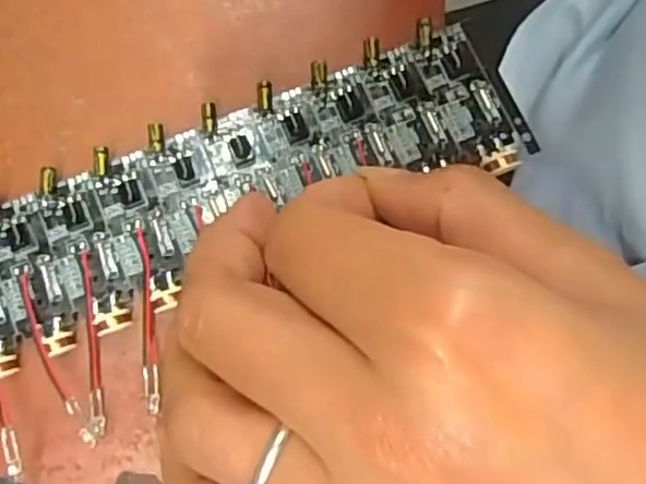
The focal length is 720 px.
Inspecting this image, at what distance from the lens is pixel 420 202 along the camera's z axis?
0.549 feet

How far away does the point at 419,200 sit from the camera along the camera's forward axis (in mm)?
167

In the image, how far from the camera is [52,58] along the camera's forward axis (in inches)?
7.65

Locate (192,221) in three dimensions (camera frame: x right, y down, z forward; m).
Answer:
(-0.035, -0.005, 0.189)

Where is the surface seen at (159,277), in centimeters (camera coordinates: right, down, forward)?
(-4.3, 0.9, 18.4)

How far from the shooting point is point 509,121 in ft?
0.659

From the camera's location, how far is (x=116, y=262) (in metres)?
0.185

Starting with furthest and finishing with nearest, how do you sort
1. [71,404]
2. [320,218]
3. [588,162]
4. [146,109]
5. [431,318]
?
[588,162] → [146,109] → [71,404] → [320,218] → [431,318]

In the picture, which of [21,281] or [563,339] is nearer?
[563,339]

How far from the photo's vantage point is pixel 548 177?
1.045 feet

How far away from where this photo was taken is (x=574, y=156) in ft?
1.040

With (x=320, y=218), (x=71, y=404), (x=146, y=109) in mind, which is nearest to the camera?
(x=320, y=218)

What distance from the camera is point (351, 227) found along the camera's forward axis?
0.466ft

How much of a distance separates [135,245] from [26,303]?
0.106 ft

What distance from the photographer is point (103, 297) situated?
0.599 feet

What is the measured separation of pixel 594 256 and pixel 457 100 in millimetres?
66

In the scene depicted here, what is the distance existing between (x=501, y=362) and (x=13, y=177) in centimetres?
13.6

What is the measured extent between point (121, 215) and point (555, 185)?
199mm

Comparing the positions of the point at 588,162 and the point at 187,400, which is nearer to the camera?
the point at 187,400

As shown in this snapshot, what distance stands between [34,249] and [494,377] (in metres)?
0.123

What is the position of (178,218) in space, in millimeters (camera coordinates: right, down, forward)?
(-39, -6, 188)

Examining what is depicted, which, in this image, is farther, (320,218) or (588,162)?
(588,162)

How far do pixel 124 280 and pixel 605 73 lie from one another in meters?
0.250
